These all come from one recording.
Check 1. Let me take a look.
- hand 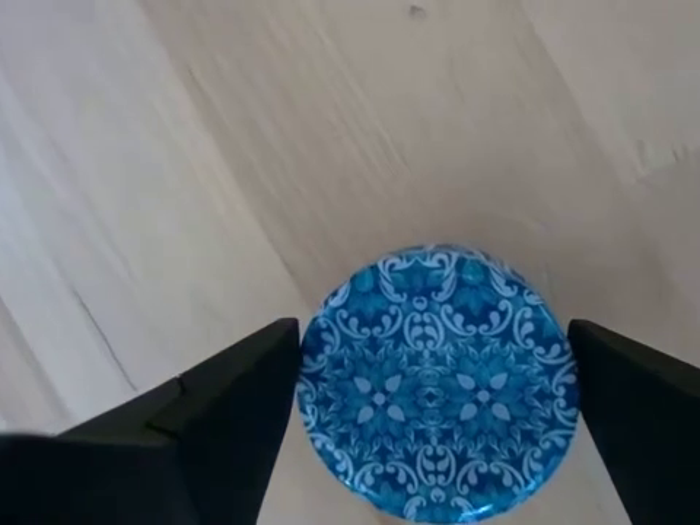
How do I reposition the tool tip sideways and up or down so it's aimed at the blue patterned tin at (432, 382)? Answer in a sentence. The gripper is lined up with the blue patterned tin at (432, 382) once it moves 0.003 metres left and 0.004 metres down.
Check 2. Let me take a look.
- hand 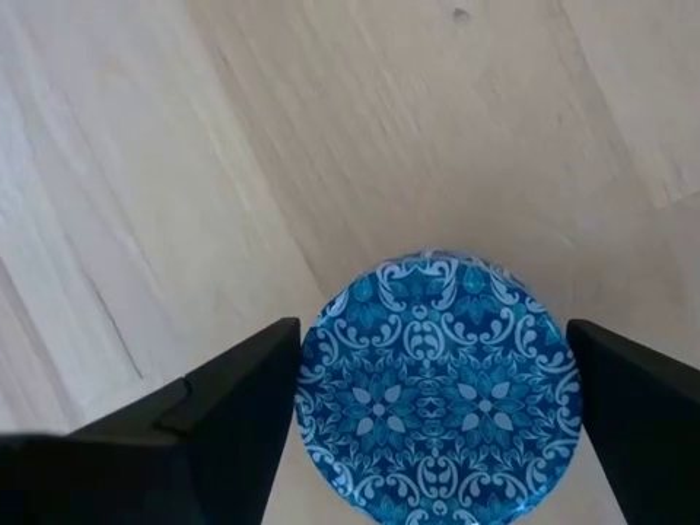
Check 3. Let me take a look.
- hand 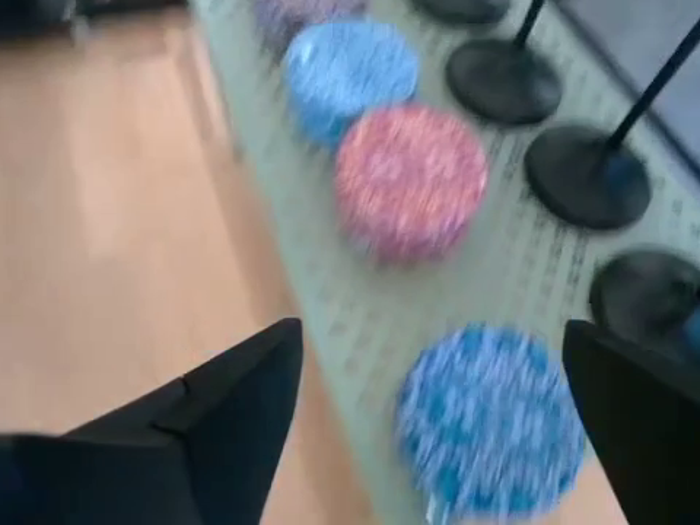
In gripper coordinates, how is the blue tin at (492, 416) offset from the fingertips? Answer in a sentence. The hand-frame displacement from the fingertips to the blue tin at (492, 416) is 0.020 metres right, 0.043 metres down and 0.027 metres forward.
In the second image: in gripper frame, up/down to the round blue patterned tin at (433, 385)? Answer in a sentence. Measured in the wrist cam image, the round blue patterned tin at (433, 385)'s vertical distance from the end effector's aim line is 0.002 metres down.
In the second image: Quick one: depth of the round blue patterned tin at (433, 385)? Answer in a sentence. Looking through the camera, the round blue patterned tin at (433, 385) is about 0.096 metres away.
